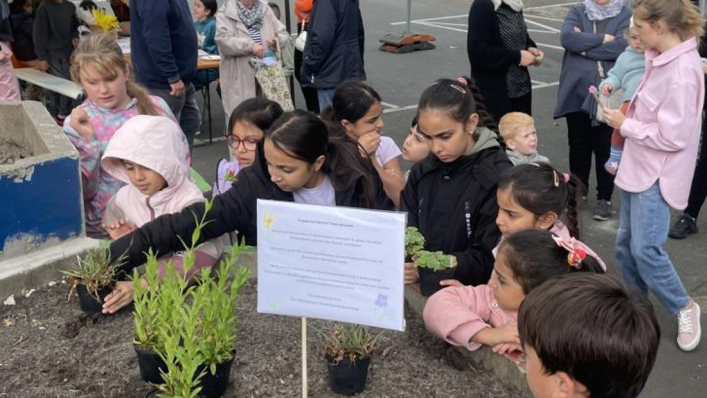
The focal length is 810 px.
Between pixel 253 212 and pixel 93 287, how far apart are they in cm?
61

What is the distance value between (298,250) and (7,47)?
6.94 meters

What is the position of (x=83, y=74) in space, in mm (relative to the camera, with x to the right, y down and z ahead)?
(-1301, -602, 3931)

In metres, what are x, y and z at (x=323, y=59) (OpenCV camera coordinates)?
(-0.24, -1.12, 6.46)

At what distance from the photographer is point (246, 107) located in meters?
3.79

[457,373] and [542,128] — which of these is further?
[542,128]

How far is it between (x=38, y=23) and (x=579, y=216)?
20.8 ft

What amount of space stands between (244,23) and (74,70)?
132 inches

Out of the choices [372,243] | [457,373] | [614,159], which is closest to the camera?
[372,243]

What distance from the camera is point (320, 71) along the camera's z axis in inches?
257

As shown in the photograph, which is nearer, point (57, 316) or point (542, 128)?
point (57, 316)

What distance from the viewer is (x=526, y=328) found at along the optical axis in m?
1.65

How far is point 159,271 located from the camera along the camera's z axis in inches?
113

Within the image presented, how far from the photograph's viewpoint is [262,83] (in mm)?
7309

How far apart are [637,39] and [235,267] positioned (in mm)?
2868

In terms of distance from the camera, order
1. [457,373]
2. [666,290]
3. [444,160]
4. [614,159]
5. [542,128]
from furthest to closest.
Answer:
[542,128] > [614,159] > [666,290] > [444,160] > [457,373]

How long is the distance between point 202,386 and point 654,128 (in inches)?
104

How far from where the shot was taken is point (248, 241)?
10.8 ft

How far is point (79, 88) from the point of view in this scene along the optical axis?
691cm

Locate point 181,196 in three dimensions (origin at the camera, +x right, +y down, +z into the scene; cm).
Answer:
(-71, -1, 337)

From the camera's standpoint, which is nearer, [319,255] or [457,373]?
[319,255]

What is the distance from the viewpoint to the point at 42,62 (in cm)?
829

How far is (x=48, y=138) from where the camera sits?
12.2ft
